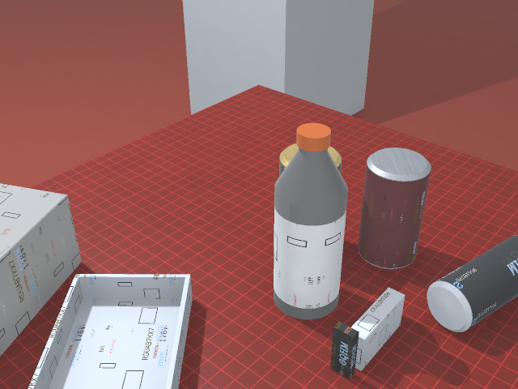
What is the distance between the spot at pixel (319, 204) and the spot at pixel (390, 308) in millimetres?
122 millimeters.
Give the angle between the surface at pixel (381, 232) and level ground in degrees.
90 degrees.
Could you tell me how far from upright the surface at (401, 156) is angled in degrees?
90 degrees.
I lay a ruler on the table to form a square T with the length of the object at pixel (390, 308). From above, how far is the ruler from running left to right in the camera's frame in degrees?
39 degrees.
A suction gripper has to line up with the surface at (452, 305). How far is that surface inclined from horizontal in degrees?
90 degrees.
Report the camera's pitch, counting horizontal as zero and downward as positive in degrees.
33 degrees.
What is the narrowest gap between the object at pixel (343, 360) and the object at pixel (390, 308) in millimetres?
6 millimeters.
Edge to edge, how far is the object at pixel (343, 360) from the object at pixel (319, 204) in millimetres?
59 millimeters.
